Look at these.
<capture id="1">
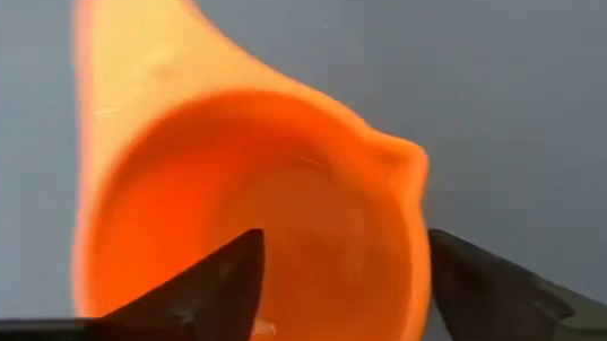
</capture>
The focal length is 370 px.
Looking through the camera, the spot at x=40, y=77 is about 7.1 inches away.
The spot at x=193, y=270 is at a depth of 3.0 inches.
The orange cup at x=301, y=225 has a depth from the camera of 4.8 inches.
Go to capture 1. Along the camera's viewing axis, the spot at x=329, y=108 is 3.7 inches out.
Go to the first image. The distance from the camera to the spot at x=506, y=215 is 4.6 inches.
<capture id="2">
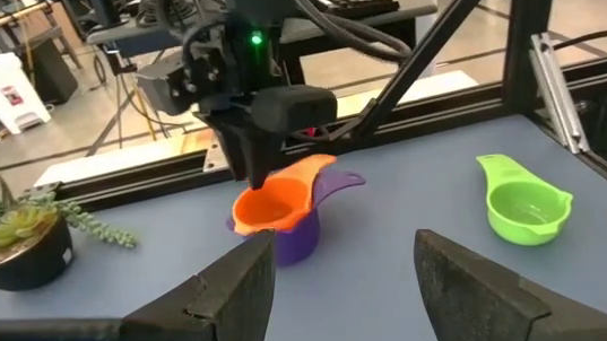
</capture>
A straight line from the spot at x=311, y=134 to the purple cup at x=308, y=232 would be 7.8 inches long.
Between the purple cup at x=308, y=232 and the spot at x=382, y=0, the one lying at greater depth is the spot at x=382, y=0.
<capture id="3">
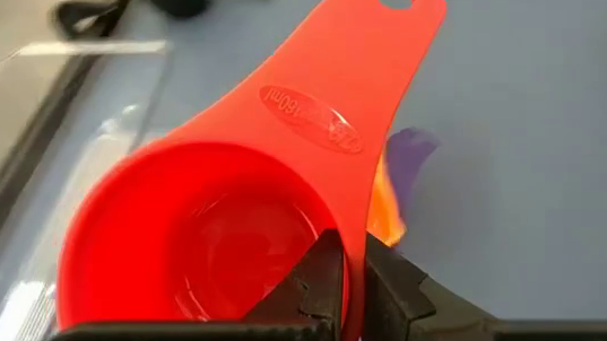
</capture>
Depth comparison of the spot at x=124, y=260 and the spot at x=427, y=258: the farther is the spot at x=427, y=258.
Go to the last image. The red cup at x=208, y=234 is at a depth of 5.2 inches.
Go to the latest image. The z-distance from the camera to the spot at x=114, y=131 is 15.1 inches.
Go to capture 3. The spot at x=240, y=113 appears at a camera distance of 4.4 inches.
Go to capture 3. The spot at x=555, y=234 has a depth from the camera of 10.4 inches.
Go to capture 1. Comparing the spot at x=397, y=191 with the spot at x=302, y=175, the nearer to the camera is the spot at x=397, y=191.
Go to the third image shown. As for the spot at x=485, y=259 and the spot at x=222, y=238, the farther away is the spot at x=485, y=259.
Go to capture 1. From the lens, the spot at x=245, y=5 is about 6.4 inches away.
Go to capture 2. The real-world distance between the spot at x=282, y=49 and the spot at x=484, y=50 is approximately 95.8 inches.
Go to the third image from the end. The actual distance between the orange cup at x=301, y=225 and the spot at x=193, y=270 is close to 1.9 inches.
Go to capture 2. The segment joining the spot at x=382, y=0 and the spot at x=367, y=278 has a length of 26.4 inches.
